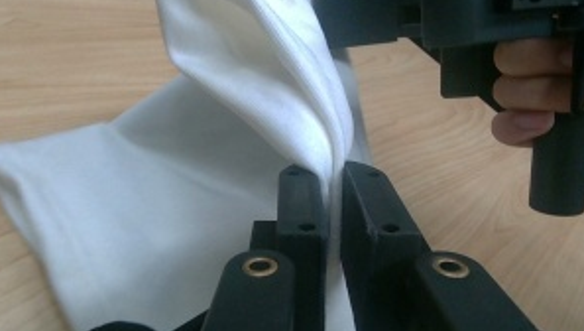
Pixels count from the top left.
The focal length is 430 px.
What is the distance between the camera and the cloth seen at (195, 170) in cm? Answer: 22.3
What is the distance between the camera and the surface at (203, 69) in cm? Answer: 11.7
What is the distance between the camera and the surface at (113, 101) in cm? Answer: 25.5
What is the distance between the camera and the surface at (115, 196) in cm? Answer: 20.2
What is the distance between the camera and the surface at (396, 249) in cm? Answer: 7.6
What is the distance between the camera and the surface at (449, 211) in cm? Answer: 33.2
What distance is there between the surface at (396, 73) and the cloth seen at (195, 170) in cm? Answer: 33.6
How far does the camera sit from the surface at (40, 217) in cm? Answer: 18.0
